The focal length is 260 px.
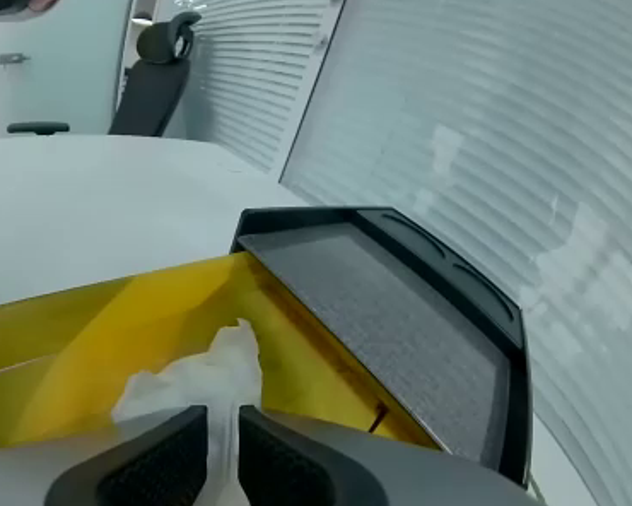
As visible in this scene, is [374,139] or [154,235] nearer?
[154,235]

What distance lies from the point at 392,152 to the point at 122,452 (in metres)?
0.44

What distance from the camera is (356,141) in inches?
16.88

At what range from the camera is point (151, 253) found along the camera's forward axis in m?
0.21

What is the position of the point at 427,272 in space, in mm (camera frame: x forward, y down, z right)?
(236, 16, 101)

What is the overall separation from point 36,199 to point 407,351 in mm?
388

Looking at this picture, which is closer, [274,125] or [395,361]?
[395,361]

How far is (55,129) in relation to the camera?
57.7cm

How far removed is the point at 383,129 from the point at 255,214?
323 mm

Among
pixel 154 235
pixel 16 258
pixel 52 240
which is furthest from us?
pixel 154 235

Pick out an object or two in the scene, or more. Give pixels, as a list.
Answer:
- crumpled white tissue (226, 373)

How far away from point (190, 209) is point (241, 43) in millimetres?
546

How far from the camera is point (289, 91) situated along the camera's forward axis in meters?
0.49

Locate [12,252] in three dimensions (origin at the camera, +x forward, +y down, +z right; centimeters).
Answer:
(12.4, -0.8, -25.4)

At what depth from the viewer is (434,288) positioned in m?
0.23

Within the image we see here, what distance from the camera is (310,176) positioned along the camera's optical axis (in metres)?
0.49

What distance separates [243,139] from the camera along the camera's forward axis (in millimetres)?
598

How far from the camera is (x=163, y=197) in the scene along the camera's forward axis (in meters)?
0.30
